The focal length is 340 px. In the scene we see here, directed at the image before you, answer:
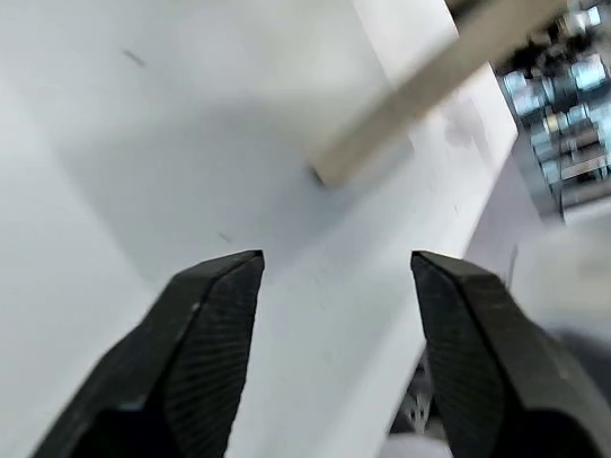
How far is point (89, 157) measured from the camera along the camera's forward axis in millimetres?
127

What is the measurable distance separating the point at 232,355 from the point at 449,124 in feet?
1.376

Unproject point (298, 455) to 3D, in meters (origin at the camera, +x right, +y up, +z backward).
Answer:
(-0.003, -0.095, -0.142)

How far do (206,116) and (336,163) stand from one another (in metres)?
0.077

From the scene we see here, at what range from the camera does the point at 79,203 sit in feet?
0.396

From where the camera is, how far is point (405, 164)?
29.8 cm

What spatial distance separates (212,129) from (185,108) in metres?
0.014

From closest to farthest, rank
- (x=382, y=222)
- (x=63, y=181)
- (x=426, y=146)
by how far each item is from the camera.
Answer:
(x=63, y=181) → (x=382, y=222) → (x=426, y=146)

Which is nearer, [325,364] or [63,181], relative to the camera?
[63,181]

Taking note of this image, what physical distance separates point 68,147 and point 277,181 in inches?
3.57

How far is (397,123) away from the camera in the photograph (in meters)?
0.189

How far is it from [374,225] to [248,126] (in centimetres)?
10.7

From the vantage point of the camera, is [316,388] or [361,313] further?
[361,313]

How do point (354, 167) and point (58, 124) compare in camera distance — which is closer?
point (58, 124)

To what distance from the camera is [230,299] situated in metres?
0.075

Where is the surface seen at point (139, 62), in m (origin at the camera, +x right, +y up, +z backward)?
(-0.070, 0.071, -0.153)

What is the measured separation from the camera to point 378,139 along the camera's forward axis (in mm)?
195

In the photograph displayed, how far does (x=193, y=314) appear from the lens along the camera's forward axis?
2.44 inches

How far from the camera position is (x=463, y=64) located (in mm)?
166

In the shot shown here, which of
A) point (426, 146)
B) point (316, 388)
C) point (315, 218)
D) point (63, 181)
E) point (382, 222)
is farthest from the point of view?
point (426, 146)

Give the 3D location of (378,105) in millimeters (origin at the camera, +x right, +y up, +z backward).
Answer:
(41, 69, -188)

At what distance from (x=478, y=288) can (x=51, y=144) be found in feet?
0.447

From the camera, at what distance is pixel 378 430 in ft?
0.583
